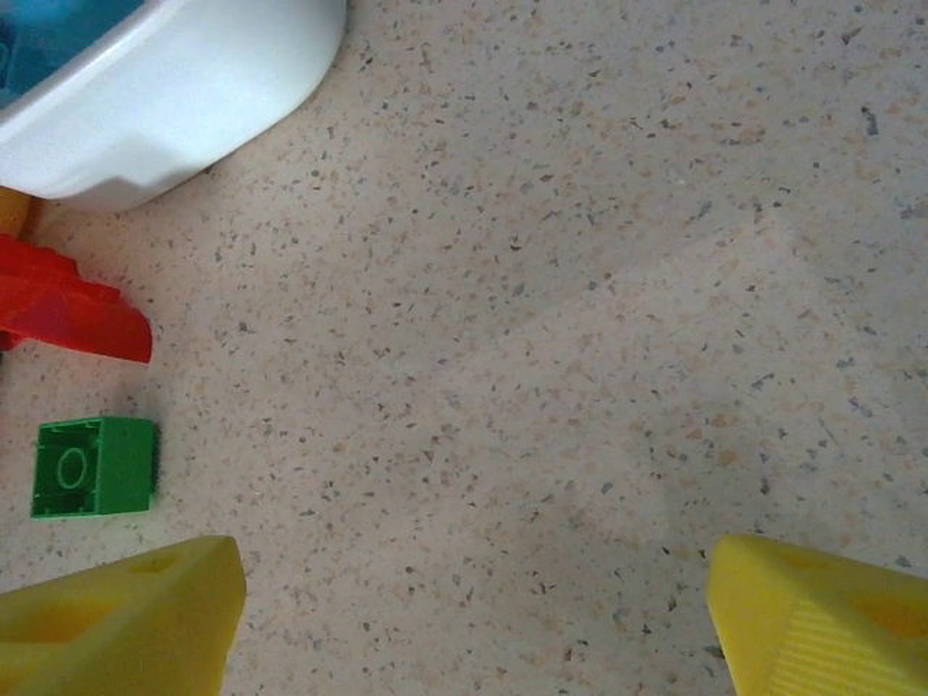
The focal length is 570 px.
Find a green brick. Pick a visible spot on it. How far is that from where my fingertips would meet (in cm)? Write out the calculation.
Where the fingertips would meet: at (474, 564), depth ≈ 9.3 cm
Green brick: at (94, 463), depth ≈ 18.5 cm
Ahead = object depth - fingertip depth = 18.5 - 9.3 = 9.2 cm
Right of the fingertips ≈ -12.3 cm
Down from the fingertips ≈ 0.1 cm
Total distance = √(ahead² + right² + down²) = √(9.2² + (-12.3)² + 0.1²) = 15.4 cm
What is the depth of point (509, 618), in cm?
14.8
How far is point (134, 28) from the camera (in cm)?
14.1
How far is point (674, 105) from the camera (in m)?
0.155
